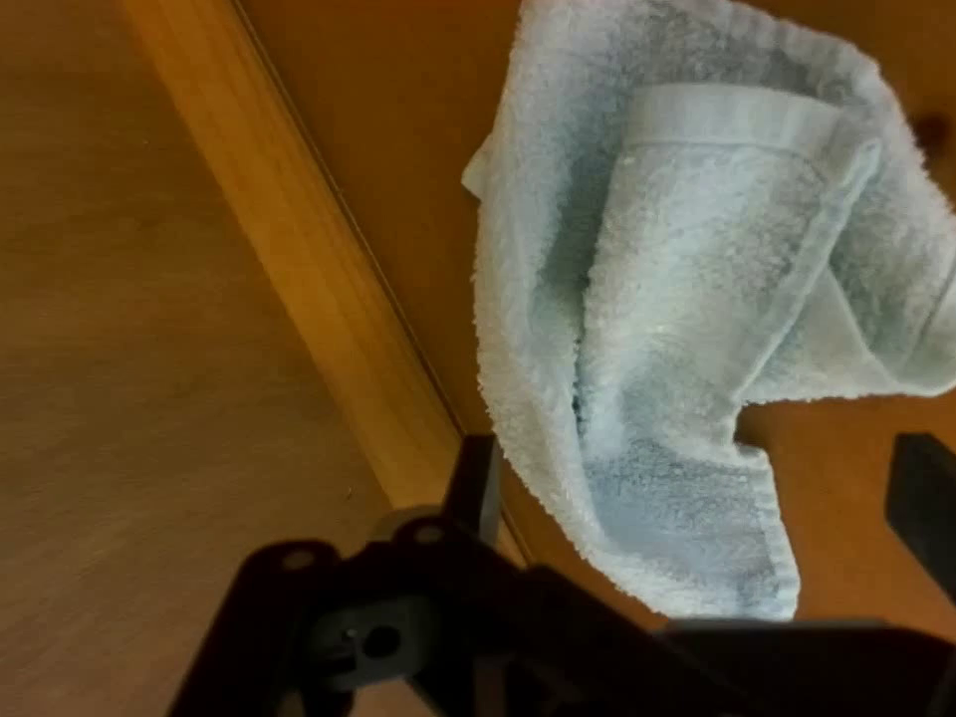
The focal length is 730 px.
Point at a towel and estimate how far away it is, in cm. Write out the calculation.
Pixel: (705, 269)
Opposite edges: (527, 486), (851, 45)
Size in the image = √((851 − 527)² + (486 − 45)²) = 547 px
Physical size ≈ 14.3 cm
Distance from the camera = focal length × physical size ÷ size in the image = 730 × 14.3 ÷ 547 = 19.1 cm
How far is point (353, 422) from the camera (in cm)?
27.7
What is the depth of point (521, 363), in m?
0.195
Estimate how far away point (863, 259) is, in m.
0.173
